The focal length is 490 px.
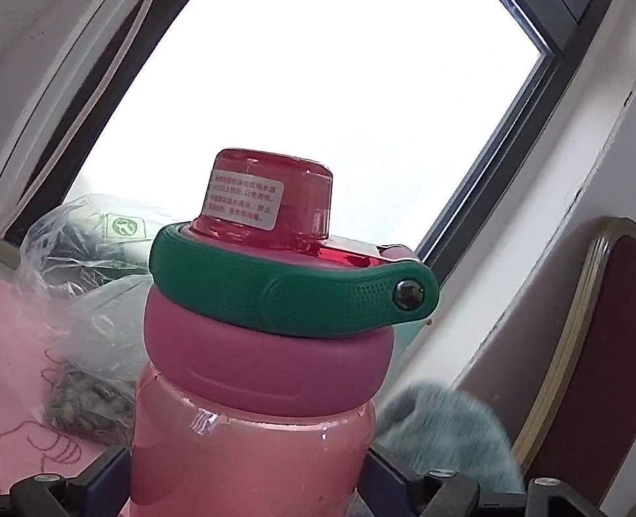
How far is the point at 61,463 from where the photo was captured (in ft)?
0.720

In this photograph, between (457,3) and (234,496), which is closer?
(234,496)

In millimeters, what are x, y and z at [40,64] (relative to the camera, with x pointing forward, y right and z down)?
(305, -199, -155)

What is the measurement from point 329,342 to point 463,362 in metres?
0.510

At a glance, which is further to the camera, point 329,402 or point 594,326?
point 594,326

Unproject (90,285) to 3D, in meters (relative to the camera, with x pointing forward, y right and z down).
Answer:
(0.302, -0.151, 0.015)

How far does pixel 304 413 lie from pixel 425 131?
0.557m

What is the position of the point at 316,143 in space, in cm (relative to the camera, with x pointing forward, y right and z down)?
(55.9, 0.1, -13.4)

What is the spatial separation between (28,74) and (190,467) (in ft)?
1.093

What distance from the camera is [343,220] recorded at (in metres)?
0.602

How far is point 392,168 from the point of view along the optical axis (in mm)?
603

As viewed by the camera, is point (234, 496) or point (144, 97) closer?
point (234, 496)

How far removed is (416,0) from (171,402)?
591mm

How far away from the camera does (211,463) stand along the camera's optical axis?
10.2 cm

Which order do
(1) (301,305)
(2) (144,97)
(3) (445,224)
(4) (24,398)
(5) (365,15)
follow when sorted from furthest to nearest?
(3) (445,224) → (5) (365,15) → (2) (144,97) → (4) (24,398) → (1) (301,305)

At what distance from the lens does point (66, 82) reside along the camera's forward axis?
0.356 metres

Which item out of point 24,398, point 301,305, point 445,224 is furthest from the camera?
point 445,224

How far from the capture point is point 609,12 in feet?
2.040

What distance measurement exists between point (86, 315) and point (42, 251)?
0.195ft

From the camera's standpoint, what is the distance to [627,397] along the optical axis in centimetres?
64.7

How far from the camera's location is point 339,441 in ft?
0.359

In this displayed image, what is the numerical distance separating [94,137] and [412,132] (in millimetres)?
372

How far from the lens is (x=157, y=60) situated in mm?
461
